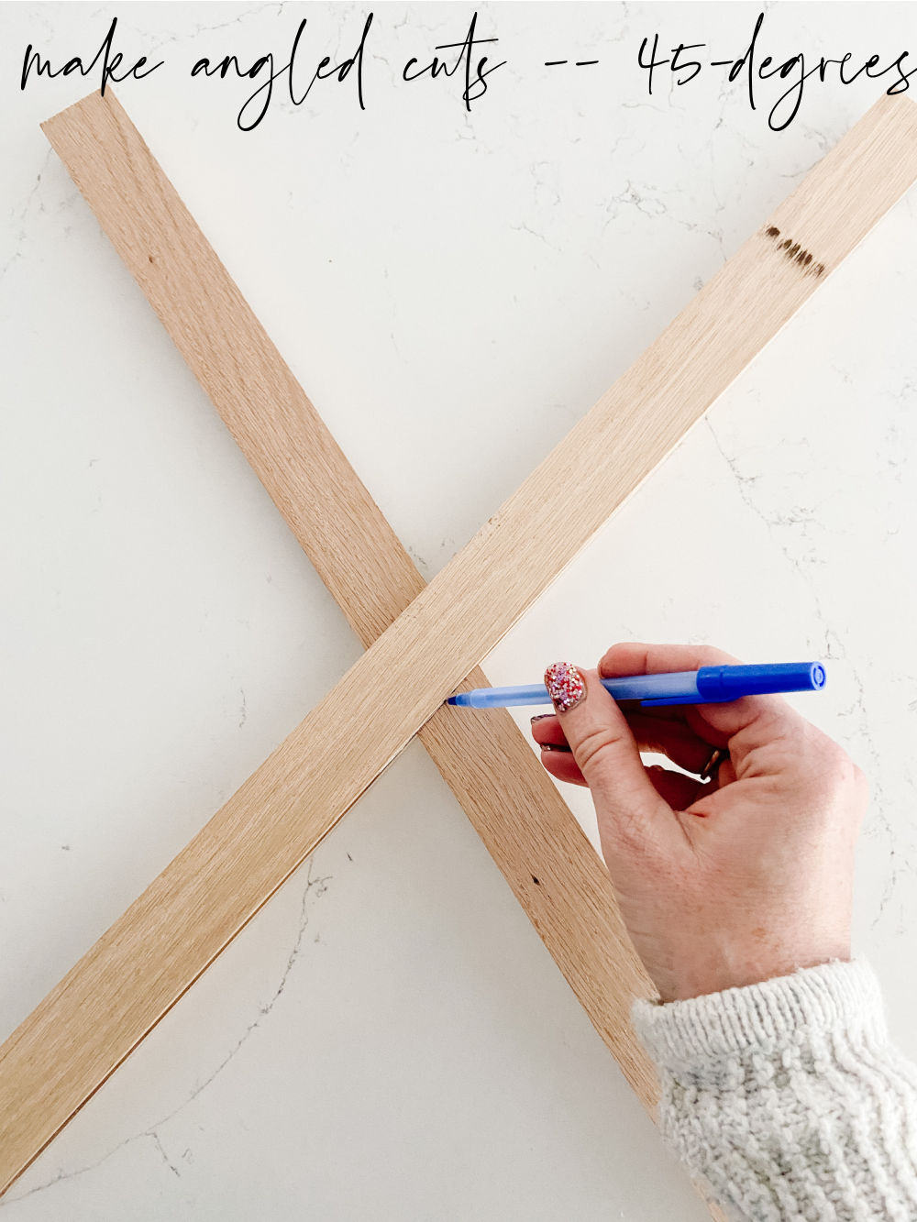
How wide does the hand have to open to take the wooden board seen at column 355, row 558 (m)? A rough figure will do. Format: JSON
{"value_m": 0.04}
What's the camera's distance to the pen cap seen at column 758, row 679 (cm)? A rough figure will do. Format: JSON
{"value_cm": 45}
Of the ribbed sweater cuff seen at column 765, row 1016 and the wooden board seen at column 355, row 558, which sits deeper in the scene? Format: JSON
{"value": "wooden board"}
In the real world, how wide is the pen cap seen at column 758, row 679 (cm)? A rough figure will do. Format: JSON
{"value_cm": 1}
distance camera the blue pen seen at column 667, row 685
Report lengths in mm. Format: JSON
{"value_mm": 489}
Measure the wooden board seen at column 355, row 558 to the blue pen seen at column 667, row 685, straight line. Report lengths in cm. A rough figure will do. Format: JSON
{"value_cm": 20}
